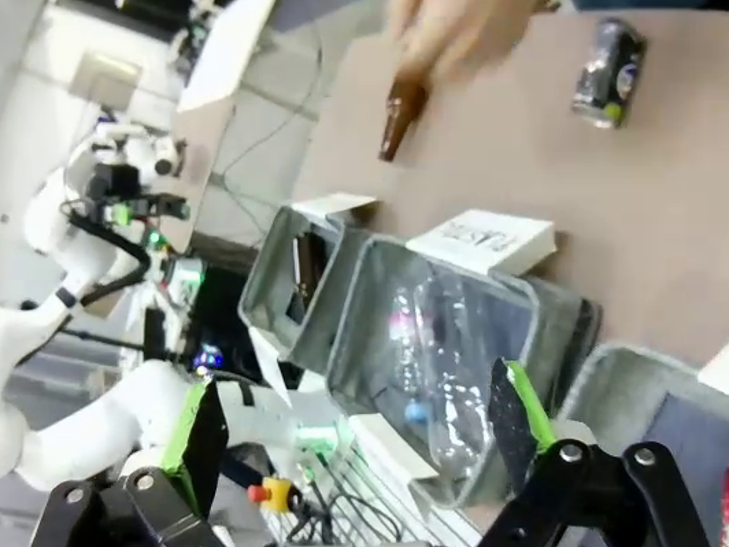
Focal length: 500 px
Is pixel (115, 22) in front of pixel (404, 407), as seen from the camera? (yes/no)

No

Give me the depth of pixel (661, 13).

0.428 meters

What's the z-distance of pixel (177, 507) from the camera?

0.086 meters

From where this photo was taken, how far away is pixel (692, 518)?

0.072 meters

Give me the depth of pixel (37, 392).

3.849 meters

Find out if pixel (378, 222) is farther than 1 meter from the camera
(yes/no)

No

